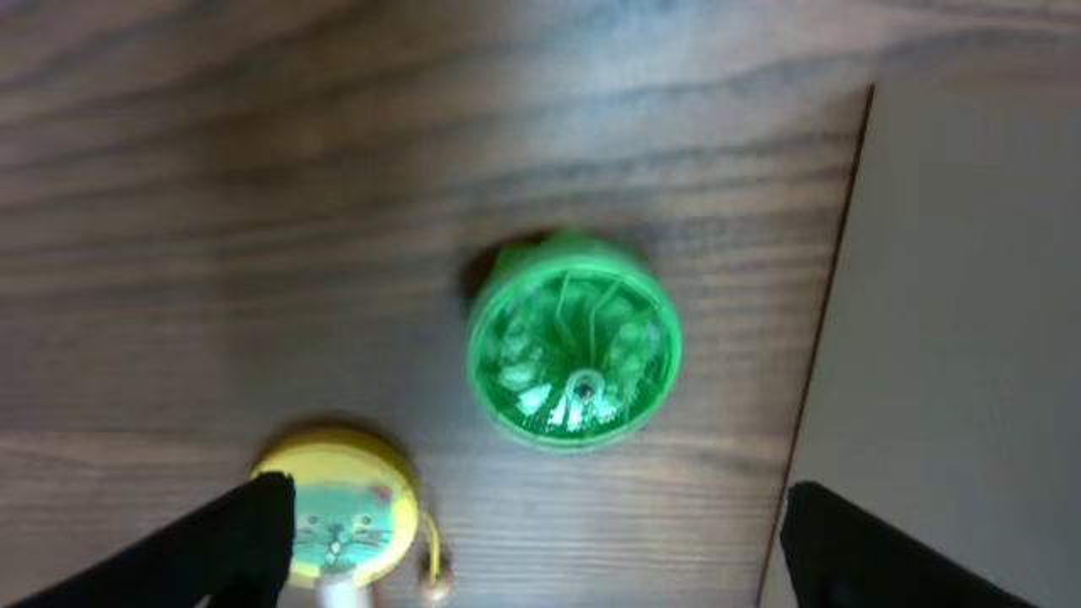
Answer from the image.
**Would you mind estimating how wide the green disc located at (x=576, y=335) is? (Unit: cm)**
5.1 cm

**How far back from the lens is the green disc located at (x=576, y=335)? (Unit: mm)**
127 mm

